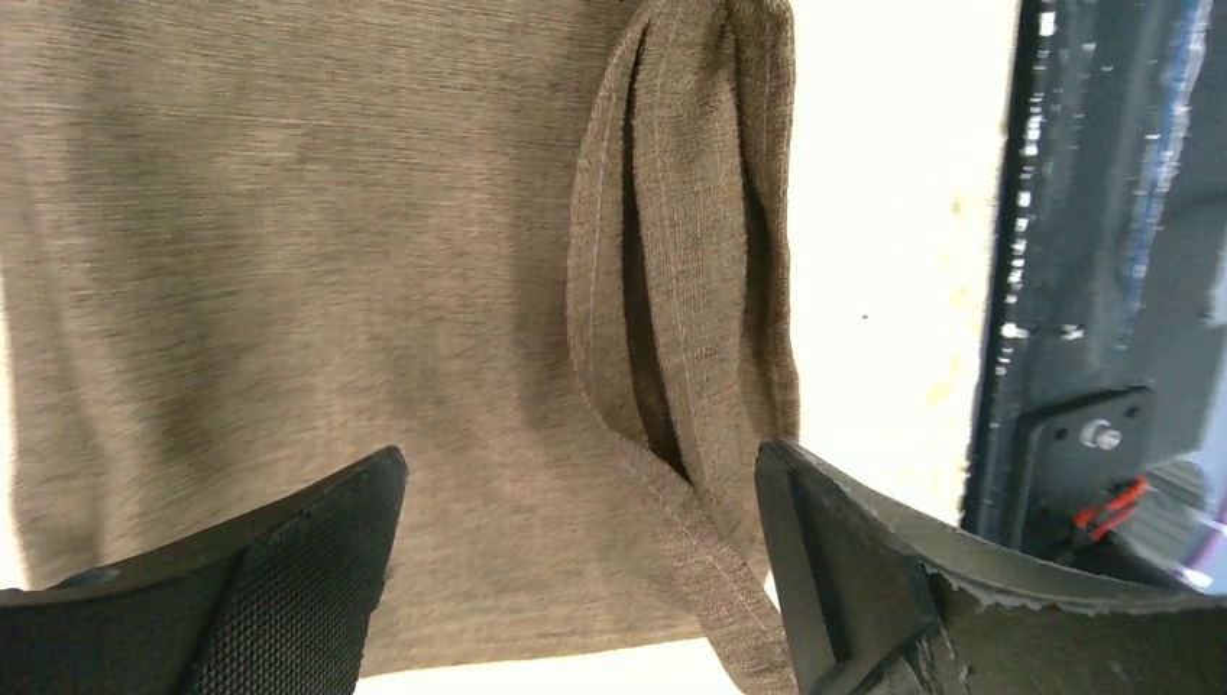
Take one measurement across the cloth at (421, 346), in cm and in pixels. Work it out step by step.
True size ≈ 20.0 cm
Opposite edges: (12, 346), (787, 346)
Size in pixels = 787 - 12 = 775 px
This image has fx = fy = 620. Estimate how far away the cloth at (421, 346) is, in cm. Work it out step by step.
Depth = focal length × true size / size in pixels = 620 × 20.0 / 775 = 16.0 cm
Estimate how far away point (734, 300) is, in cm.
17.9
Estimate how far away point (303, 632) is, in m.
0.099
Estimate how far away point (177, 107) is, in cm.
13.8
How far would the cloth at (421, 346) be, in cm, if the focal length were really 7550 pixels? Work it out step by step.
Depth = focal length × true size / size in pixels = 7550 × 20.0 / 775 = 194.8 cm
